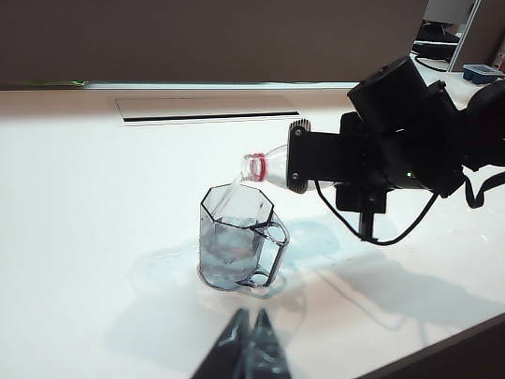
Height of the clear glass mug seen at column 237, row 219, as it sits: 10.0 cm
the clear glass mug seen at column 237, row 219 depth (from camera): 51.2 cm
